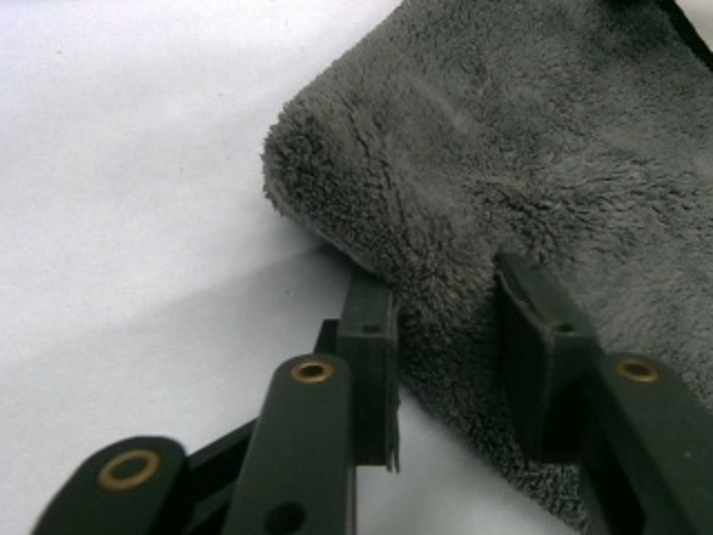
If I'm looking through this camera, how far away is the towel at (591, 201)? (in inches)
That's 4.5 inches.
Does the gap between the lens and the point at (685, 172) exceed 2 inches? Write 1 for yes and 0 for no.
1
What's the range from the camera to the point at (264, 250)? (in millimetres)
Roughly 114 millimetres.
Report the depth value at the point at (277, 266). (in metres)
Depth: 0.113 metres.
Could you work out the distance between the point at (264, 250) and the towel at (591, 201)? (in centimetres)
Just about 8.0 centimetres.
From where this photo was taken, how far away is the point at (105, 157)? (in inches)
Looks like 4.5 inches.
